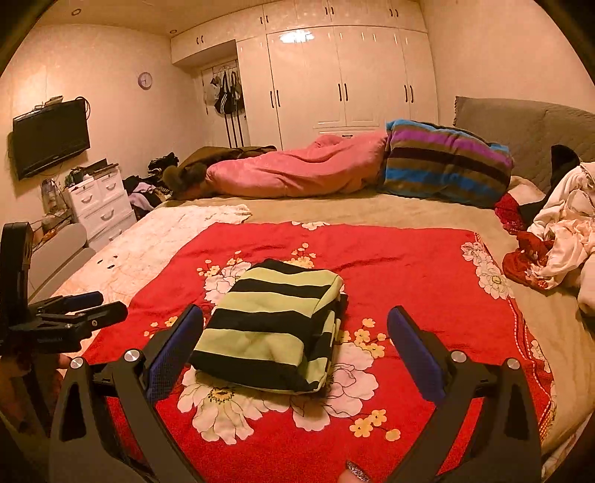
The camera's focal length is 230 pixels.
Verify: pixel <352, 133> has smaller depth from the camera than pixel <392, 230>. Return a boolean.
False
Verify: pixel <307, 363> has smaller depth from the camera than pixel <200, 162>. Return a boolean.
True
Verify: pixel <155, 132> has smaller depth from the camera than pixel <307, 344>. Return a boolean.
False
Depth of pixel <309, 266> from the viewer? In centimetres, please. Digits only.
52
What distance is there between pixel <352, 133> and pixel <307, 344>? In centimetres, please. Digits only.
264
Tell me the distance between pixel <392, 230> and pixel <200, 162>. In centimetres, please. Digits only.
103
